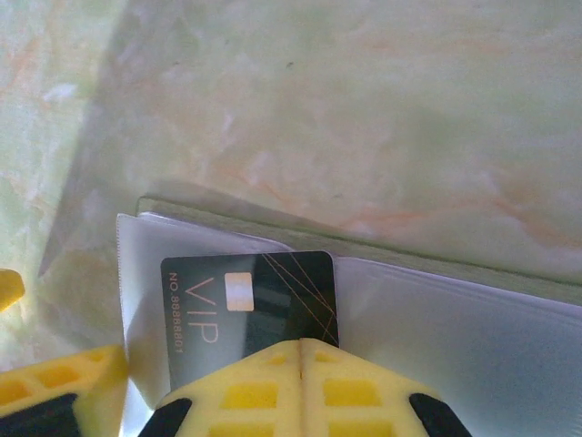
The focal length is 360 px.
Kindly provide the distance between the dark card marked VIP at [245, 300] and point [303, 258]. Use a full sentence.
Point [303, 258] lies at a distance from the dark card marked VIP at [245, 300] of about 2.3 centimetres.
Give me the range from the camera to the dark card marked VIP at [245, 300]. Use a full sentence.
The picture puts the dark card marked VIP at [245, 300] at a depth of 10.7 centimetres.
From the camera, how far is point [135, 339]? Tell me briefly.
Along the camera's viewing axis, point [135, 339] is 13.5 centimetres out.
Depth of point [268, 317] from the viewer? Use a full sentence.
Relative to the camera, point [268, 317] sits at a depth of 10.4 centimetres.
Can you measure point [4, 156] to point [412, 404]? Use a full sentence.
The real-world distance between point [4, 156] and point [412, 404] is approximately 24.6 centimetres.
